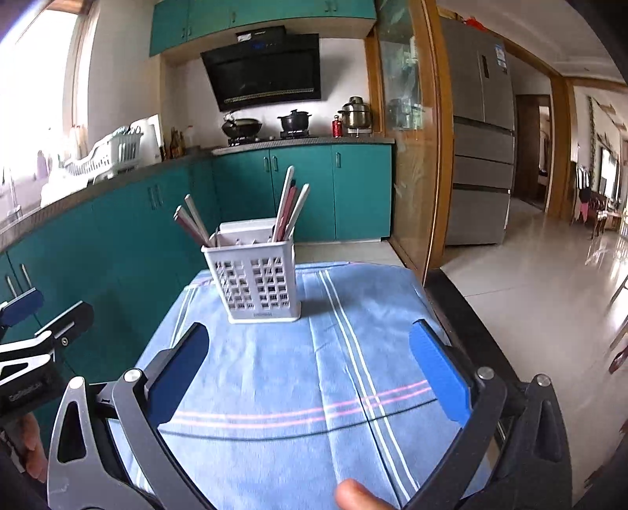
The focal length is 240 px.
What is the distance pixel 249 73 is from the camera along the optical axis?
1.48 meters

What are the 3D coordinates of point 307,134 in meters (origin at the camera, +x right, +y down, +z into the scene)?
(-0.027, -0.914, 1.684)

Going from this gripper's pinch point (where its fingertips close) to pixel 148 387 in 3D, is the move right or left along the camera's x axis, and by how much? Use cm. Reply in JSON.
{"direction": "left", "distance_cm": 5.5}

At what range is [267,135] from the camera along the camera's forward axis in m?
1.91

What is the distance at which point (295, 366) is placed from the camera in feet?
1.11

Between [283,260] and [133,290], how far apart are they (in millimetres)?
760

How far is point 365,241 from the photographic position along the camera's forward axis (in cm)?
184.3

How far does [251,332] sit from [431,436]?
1.091ft

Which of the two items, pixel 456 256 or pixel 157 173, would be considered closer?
pixel 157 173

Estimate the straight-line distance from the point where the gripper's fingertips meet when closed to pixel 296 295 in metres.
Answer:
0.29

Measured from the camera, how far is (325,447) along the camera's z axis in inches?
8.56

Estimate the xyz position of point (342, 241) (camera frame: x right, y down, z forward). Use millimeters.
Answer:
(236, -102, 1834)

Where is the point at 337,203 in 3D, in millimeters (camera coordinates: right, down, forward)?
(188, -365, 1698)

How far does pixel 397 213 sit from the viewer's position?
5.413 feet

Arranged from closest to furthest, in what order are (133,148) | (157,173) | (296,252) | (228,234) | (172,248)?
1. (228,234)
2. (133,148)
3. (157,173)
4. (172,248)
5. (296,252)

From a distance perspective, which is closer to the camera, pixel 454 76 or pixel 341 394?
pixel 341 394

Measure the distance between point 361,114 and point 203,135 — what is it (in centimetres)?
140.3

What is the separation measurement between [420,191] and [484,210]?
790 mm

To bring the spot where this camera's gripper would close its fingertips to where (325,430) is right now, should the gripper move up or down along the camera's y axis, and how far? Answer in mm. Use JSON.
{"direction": "down", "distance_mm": 179}

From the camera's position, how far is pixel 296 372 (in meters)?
0.33

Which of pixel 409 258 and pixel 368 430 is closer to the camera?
pixel 368 430

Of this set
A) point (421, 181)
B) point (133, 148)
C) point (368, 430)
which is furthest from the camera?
point (421, 181)

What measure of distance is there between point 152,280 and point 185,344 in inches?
40.18

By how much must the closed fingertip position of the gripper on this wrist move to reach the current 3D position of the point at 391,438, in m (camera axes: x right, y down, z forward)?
(0.096, 0.184, 0.087)

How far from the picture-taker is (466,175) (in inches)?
55.85

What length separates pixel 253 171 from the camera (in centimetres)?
157.9

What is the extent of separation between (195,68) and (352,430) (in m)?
2.62
